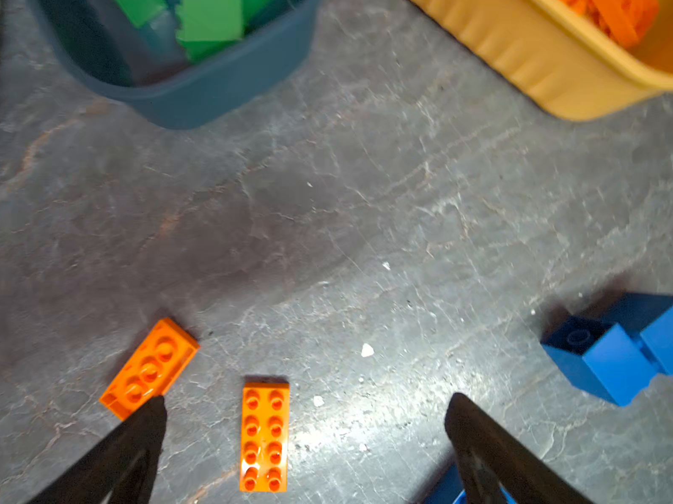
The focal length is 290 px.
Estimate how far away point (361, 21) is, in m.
0.220
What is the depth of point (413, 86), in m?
0.218
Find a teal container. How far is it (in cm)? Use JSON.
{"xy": [195, 93], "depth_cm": 16.1}
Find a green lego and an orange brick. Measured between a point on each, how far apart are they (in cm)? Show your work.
Green lego: pixel (138, 17), depth ~ 20.6 cm
Orange brick: pixel (163, 355), depth ~ 19.2 cm
Offset across the image ~ 22.5 cm
Depth offset = 20.6 - 19.2 = 1.4 cm
Distance = sqrt(offset across the image**2 + depth offset**2) = sqrt(22.5**2 + 1.4**2) = 22.5 cm
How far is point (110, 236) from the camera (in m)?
0.208
